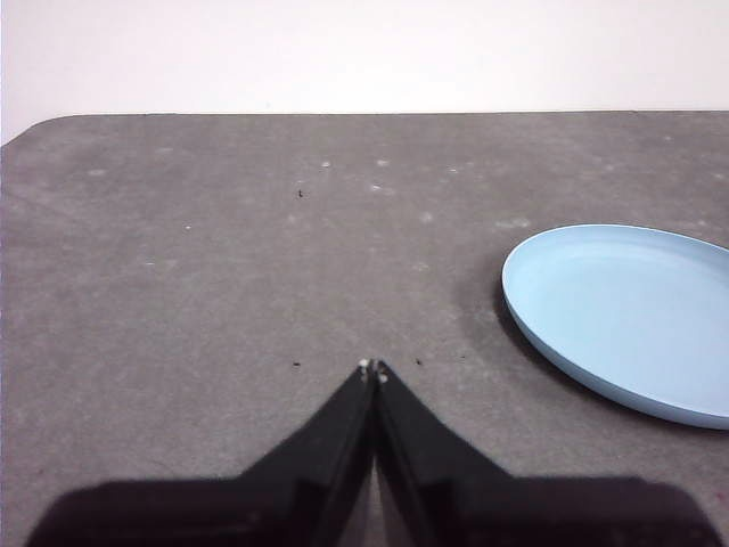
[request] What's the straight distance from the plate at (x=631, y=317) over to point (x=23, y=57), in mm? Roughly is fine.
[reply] 770 millimetres
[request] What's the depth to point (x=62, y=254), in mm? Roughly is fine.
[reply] 403 millimetres
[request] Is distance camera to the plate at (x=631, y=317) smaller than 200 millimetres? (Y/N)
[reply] N
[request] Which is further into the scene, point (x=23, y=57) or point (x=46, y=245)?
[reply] Point (x=23, y=57)
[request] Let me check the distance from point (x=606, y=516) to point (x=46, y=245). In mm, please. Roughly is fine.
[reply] 462 millimetres
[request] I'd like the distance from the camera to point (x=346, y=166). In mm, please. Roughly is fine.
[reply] 582 millimetres
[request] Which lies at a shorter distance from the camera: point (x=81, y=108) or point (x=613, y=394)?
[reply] Point (x=613, y=394)
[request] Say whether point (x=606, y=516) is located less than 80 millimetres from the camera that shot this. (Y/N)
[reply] Y
